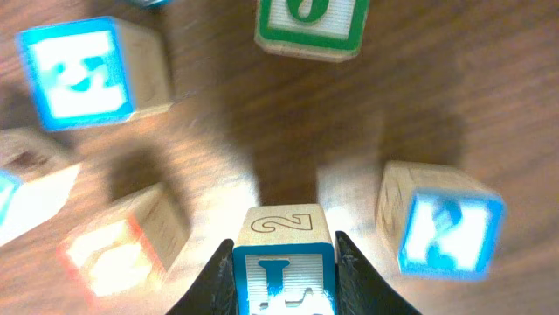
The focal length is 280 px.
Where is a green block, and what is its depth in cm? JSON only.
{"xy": [307, 29], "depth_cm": 8.0}
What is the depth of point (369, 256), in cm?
13.2
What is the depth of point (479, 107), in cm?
11.2
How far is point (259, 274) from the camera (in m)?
0.079
